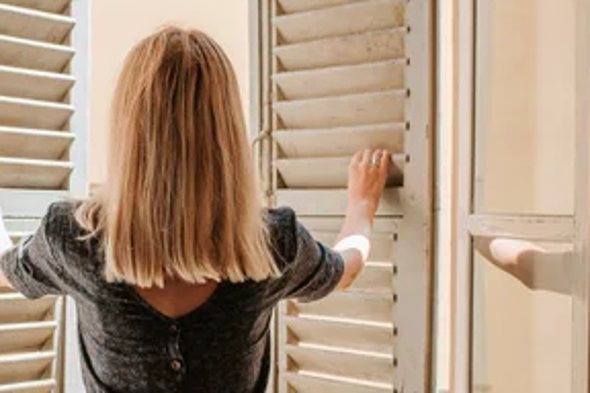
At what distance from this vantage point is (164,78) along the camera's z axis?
1.32 metres

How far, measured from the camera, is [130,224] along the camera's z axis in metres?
1.28

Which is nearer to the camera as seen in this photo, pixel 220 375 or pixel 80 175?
pixel 220 375

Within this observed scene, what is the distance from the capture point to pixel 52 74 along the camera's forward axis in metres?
2.00

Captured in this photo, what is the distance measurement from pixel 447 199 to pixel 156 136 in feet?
2.91

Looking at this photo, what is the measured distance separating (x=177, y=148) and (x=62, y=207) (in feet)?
0.62

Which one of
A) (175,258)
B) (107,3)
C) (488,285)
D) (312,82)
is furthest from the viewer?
(107,3)

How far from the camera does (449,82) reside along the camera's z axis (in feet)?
7.44

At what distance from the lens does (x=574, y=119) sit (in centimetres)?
146

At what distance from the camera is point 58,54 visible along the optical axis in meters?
2.02

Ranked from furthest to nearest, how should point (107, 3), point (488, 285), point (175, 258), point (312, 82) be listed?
point (107, 3) → point (312, 82) → point (488, 285) → point (175, 258)

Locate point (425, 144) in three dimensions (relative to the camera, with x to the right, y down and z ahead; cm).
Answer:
(24, -10, 193)

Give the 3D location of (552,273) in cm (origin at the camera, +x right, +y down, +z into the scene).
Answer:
(37, 11, 152)

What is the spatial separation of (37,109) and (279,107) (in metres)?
0.49

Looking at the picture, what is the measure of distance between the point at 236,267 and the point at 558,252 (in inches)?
19.3

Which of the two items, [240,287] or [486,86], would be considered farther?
[486,86]

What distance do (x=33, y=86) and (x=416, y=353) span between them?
2.98 ft

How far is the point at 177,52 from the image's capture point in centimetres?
133

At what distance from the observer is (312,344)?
2.08 m

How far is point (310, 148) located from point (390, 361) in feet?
1.46

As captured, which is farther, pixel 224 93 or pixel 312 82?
pixel 312 82

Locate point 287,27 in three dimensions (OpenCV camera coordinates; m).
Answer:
(-0.02, -0.34, 2.07)

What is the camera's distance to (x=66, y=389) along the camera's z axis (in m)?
2.03
